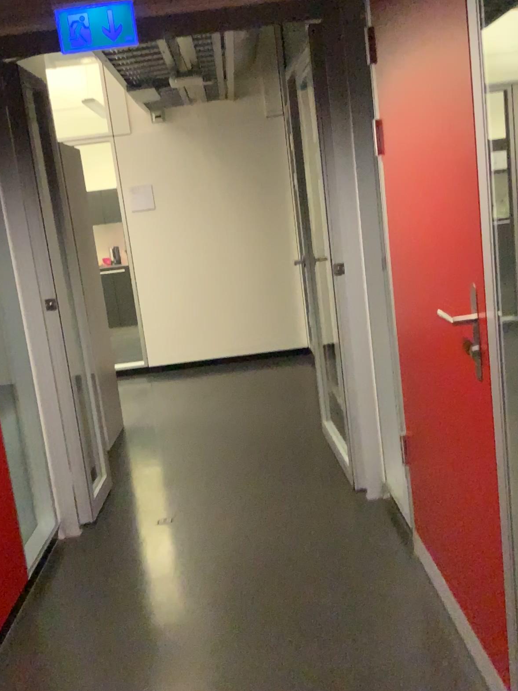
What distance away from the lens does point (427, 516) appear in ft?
7.58

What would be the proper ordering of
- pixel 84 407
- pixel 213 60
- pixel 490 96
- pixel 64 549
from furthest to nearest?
pixel 213 60
pixel 84 407
pixel 64 549
pixel 490 96

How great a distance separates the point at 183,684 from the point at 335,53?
2412 mm

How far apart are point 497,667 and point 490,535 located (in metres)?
0.35

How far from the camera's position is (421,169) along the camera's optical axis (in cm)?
196

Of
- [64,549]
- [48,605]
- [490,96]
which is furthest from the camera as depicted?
[64,549]

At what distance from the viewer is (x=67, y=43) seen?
112 inches

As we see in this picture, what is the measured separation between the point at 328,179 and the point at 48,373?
1525 millimetres

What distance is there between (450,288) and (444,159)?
0.32 meters

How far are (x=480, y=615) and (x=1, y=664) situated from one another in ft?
4.97

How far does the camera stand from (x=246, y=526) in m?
3.12

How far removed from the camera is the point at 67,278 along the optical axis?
11.9ft

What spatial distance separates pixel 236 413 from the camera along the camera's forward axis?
485 centimetres

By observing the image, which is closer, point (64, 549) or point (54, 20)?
point (54, 20)

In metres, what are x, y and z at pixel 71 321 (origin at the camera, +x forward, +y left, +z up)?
(3.54, 0.95, 0.12)

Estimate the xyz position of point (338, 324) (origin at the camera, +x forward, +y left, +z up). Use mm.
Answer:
(3259, -368, 97)

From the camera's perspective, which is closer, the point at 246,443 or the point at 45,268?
the point at 45,268

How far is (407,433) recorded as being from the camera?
2.40m

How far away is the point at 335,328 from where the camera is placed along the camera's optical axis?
10.9 ft

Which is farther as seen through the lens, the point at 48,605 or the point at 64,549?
the point at 64,549

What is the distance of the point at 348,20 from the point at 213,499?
2.20 m

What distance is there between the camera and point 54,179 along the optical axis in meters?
3.39

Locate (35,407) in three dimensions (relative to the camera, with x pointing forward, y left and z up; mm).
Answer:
(3076, 985, -271)
